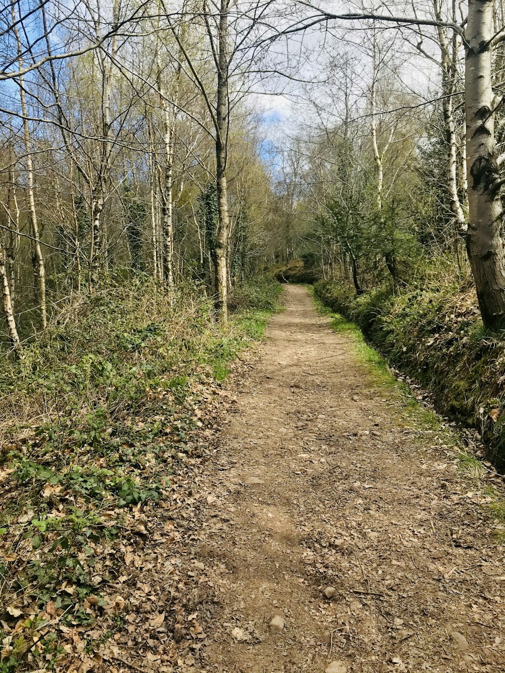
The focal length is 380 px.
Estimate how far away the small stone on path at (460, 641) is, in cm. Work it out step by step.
Edges: (452, 630), (467, 649)
True size: about 14.0 cm
Apparent size = sqrt((467 - 452)^2 + (649 - 630)^2) = 24 px
Depth = focal length * true size / apparent size = 380 * 14.0 / 24 = 221.7 cm
